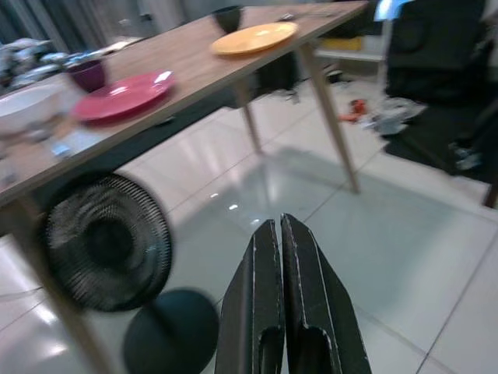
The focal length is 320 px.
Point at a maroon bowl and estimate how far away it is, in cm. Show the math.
Location: (87, 74)
Edges: (74, 81), (104, 71)
Span in pixels = √((104 − 74)² + (81 − 71)²) = 32 px
Actual span ≈ 6.1 cm
Distance = focal length × actual span ÷ span in pixels = 320 × 6.1 ÷ 32 = 61.0 cm
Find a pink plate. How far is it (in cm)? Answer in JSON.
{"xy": [152, 87], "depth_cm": 60.0}
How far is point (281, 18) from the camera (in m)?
0.859
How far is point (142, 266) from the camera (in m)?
0.663
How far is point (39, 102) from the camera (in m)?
0.574
